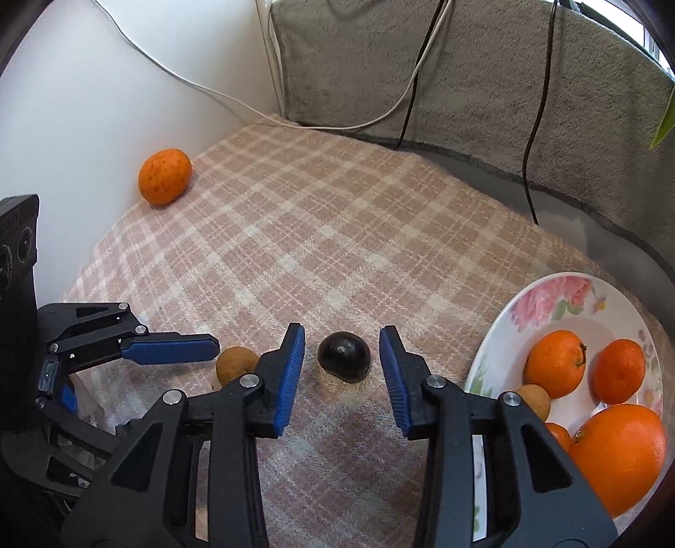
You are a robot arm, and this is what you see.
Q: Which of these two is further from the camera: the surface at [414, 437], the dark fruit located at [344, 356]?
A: the dark fruit located at [344, 356]
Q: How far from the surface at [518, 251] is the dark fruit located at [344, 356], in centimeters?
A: 15.3 cm
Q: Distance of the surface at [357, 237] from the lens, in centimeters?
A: 18.8 cm
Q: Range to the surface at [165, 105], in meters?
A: 0.228 m
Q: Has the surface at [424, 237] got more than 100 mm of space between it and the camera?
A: yes
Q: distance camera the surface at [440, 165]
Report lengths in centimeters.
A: 23.8 cm
